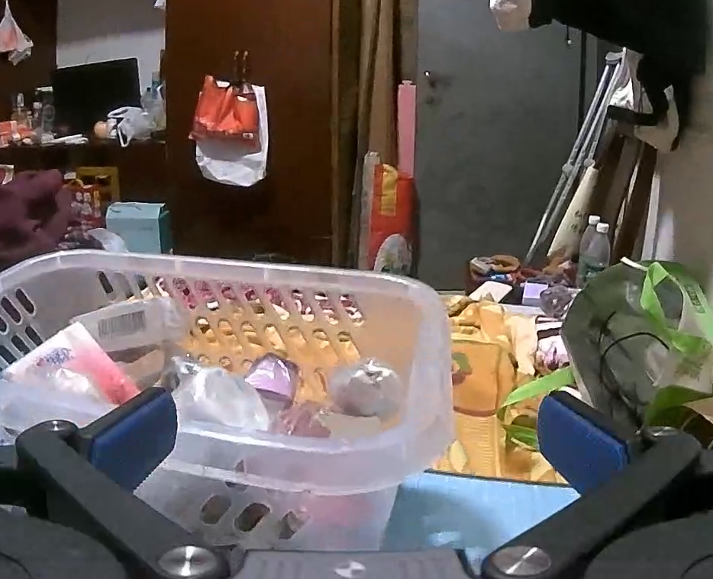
distance camera the brown wardrobe @ <244, 17>
Answer in feet. Answer in JSON.
Answer: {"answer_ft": 7.3}
Quick one: depth of pixel <187, 222> (feet)? Answer in JSON.
Answer: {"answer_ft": 8.5}
Depth to pixel <3, 20>, please. Answer in feet. Answer in JSON.
Answer: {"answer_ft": 8.1}
Camera-to-pixel <6, 29> range (feet)? Answer in JSON.
Answer: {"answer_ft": 8.3}
